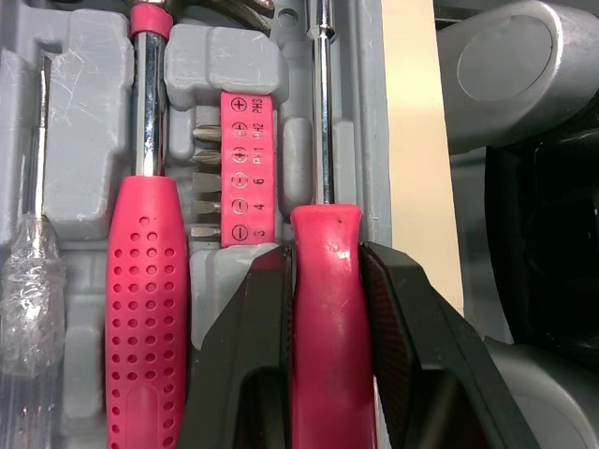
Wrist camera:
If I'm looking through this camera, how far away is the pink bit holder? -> About 11.4 centimeters from the camera.
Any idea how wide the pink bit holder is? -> Looks like 1.7 centimeters.
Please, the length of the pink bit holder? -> It's 4.8 centimeters long.
